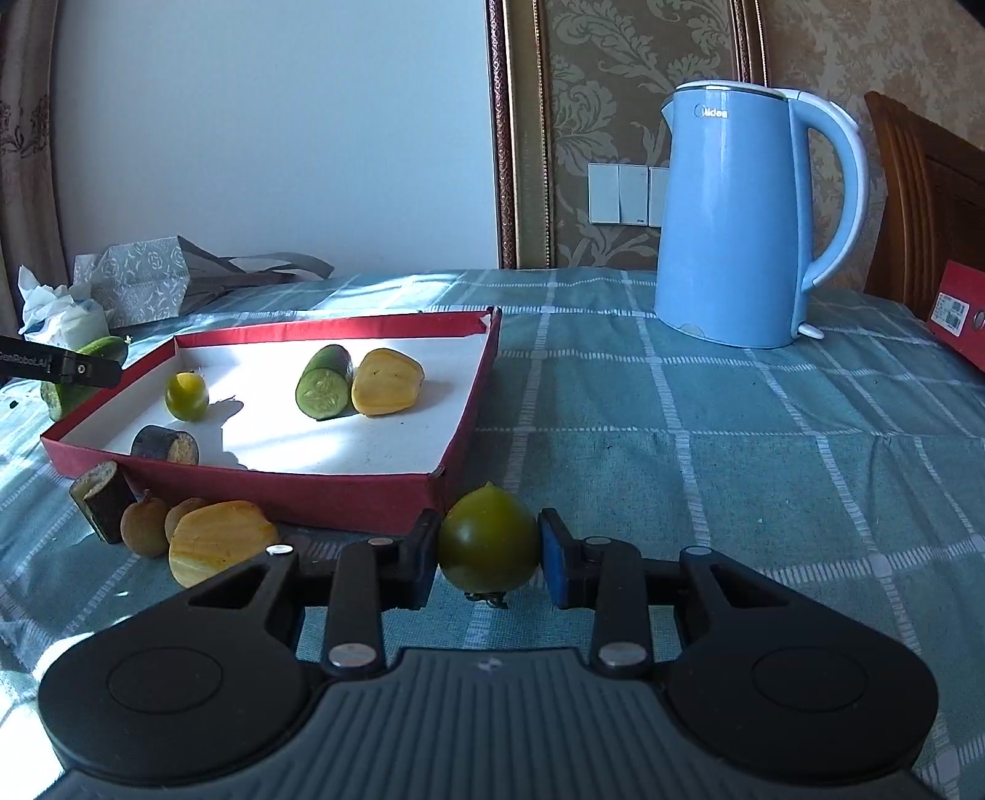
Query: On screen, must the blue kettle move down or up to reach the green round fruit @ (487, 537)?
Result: Down
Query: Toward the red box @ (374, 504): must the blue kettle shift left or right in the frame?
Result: Left
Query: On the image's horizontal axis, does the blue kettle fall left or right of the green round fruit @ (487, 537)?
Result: Right
